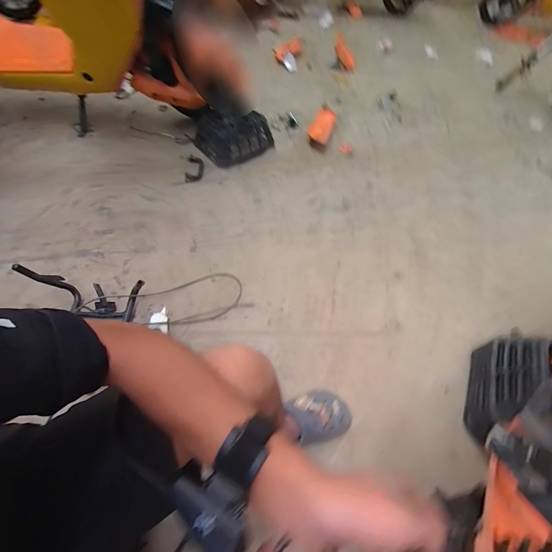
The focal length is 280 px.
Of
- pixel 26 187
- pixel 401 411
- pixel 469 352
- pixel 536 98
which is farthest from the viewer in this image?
pixel 536 98

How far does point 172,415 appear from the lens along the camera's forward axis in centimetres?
25.4

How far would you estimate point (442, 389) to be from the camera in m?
0.79

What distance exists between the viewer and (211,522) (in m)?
0.21

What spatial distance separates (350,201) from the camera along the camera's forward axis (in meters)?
1.16

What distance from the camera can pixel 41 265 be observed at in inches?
34.51

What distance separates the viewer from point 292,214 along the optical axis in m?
1.08

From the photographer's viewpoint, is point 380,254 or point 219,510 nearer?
point 219,510

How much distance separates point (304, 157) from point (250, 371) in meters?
1.16

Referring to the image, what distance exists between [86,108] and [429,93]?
1819mm

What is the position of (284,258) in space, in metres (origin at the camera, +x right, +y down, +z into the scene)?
(0.029, -0.060, 0.995)

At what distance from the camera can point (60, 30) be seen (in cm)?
98.7

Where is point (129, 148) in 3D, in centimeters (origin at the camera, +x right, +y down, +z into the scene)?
(-59.6, -51.6, 115.8)

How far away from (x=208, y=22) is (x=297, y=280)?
1.07 metres

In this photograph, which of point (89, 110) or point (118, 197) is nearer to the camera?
point (118, 197)

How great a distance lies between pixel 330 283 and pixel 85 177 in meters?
0.99

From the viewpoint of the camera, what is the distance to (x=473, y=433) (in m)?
0.70

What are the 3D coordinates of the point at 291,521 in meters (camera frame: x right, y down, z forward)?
(0.012, 0.187, 0.216)

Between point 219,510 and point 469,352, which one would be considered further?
point 469,352

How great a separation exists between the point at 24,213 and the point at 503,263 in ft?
5.55

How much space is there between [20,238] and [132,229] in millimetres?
345

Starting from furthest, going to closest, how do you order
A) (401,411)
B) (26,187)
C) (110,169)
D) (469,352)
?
(110,169)
(26,187)
(469,352)
(401,411)

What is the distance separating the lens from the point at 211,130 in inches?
42.91
